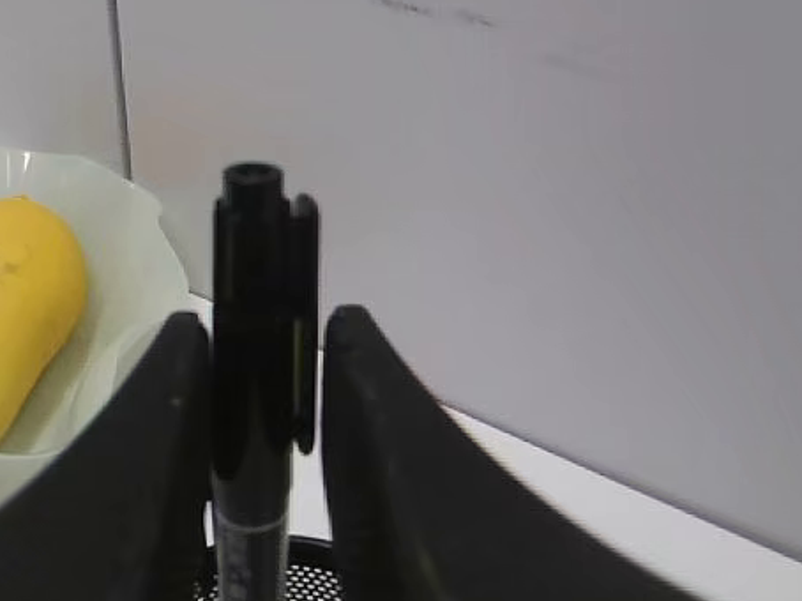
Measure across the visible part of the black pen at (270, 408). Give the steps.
Real size ≈ 1.3 cm
Edges: (214, 408), (313, 408)
Size in the image = 313 - 214 = 99 px
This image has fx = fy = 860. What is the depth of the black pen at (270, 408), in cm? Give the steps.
Depth = focal length · real size / size in the image = 860 · 1.3 / 99 = 11.3 cm
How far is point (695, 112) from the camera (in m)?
0.240
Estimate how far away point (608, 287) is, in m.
0.285
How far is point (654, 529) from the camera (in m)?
0.290
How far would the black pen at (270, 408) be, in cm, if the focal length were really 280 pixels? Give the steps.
Depth = focal length · real size / size in the image = 280 · 1.3 / 99 = 3.7 cm
